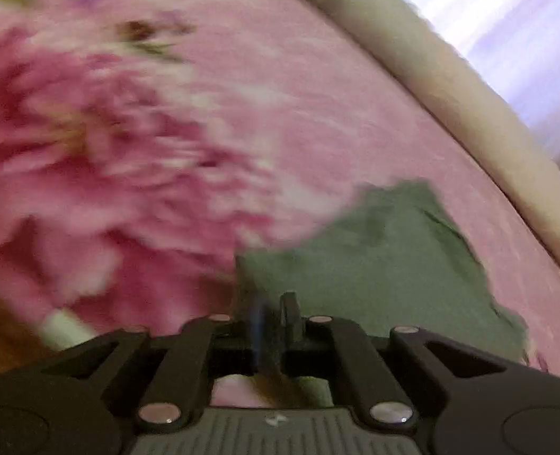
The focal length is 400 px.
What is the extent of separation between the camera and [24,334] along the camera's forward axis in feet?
0.450

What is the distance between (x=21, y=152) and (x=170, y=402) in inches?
6.63

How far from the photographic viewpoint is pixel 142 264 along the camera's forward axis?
0.189m

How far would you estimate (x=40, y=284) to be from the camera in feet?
0.492

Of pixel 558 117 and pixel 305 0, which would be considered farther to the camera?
pixel 558 117

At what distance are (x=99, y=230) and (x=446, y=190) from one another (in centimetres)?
51.7

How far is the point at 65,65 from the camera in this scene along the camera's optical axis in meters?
0.219

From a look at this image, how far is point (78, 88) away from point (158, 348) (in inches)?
7.90

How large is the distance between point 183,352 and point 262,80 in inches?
13.64

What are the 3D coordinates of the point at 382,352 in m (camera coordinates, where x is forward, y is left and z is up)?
(0.088, -0.024, -0.030)

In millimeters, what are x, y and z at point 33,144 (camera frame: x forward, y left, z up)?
(176, 130, 43)

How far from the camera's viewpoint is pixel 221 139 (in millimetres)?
285

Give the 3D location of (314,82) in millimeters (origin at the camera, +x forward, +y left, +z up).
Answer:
(468, -43, 179)

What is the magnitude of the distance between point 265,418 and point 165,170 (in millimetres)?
195

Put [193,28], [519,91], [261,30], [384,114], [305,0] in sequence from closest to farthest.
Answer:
[193,28] < [261,30] < [384,114] < [305,0] < [519,91]

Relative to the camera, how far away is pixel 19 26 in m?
0.206

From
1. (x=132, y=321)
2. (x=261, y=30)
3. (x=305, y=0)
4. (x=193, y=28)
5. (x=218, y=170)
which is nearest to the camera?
(x=132, y=321)

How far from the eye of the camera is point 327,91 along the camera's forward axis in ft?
1.554

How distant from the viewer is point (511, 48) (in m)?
1.466

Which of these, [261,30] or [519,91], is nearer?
[261,30]

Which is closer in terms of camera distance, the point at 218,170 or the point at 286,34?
the point at 218,170

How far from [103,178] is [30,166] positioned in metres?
0.041

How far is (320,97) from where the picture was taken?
1.473 feet
